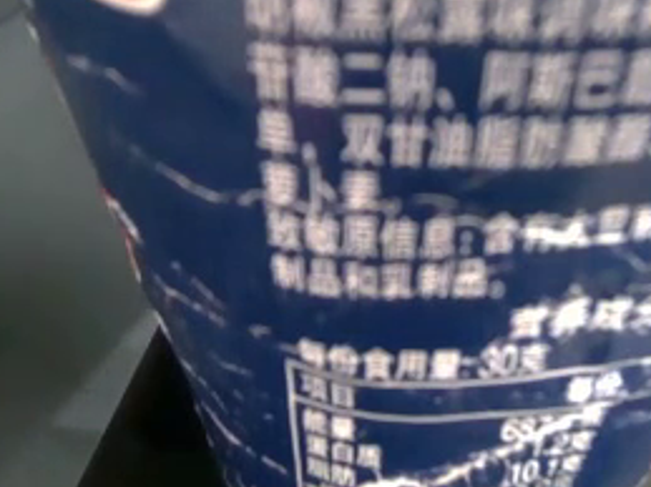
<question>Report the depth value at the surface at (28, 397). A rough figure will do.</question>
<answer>The range from the camera to the surface at (28, 397) is 27 cm.</answer>
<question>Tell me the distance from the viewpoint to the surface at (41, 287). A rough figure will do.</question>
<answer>In camera coordinates, the surface at (41, 287) has a depth of 29 cm.</answer>
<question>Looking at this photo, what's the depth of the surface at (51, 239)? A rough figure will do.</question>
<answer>The surface at (51, 239) lies at roughly 31 cm from the camera.</answer>
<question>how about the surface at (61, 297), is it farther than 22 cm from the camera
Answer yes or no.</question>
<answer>yes</answer>
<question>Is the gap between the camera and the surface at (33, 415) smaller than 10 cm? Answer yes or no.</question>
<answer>no</answer>
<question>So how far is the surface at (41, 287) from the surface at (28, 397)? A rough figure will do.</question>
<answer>The distance separating the surface at (41, 287) and the surface at (28, 397) is roughly 5 cm.</answer>
